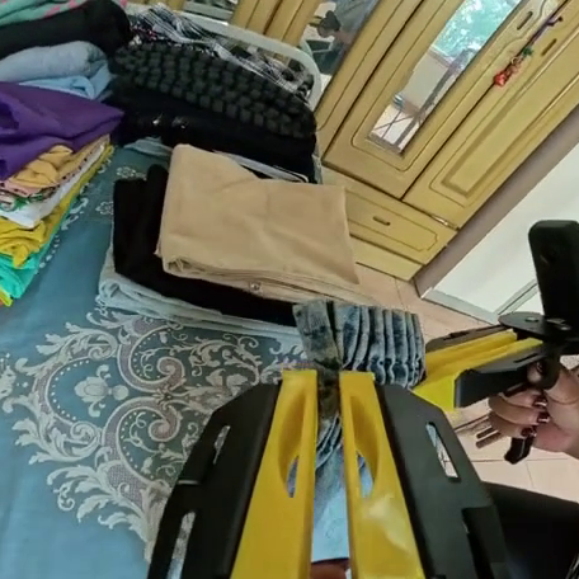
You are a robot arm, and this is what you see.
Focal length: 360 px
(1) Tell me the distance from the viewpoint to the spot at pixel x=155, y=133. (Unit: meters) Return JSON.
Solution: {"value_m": 0.664}
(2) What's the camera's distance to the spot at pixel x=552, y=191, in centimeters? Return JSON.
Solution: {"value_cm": 131.3}
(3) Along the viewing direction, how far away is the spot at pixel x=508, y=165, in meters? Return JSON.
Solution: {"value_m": 1.353}
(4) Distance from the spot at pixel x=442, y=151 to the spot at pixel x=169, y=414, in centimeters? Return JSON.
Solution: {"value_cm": 138.8}
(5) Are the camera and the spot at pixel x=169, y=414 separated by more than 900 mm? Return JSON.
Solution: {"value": false}
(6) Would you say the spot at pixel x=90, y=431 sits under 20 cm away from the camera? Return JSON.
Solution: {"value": false}
